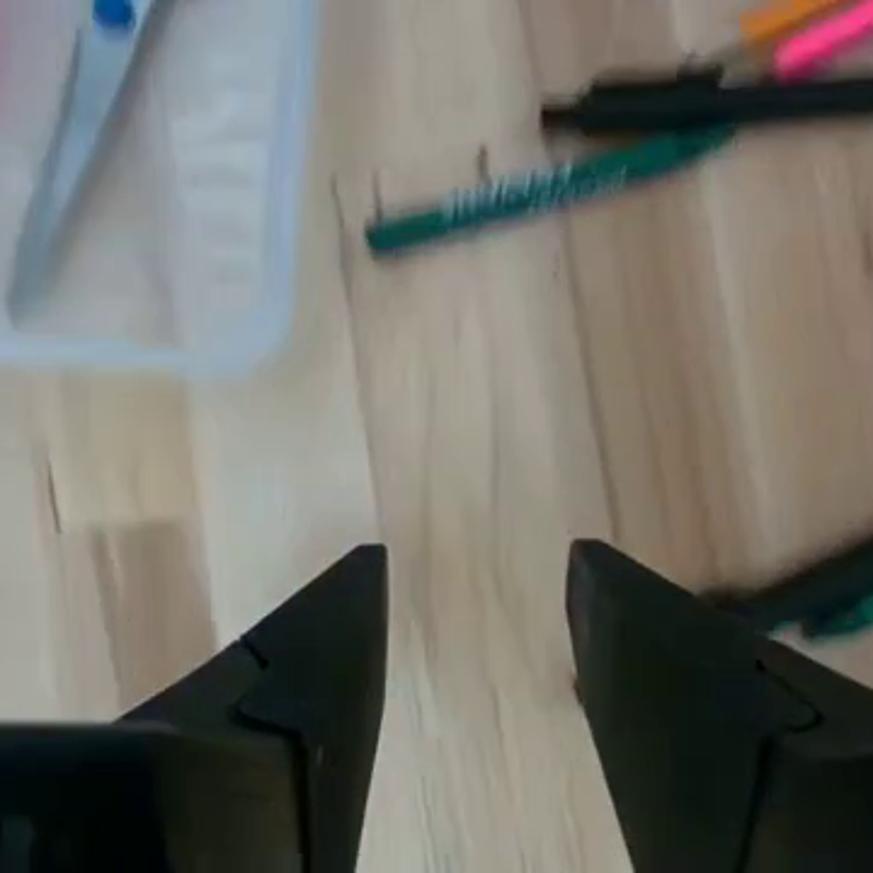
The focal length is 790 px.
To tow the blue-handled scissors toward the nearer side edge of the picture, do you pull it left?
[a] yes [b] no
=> a
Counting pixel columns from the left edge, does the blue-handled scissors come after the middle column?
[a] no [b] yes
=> a
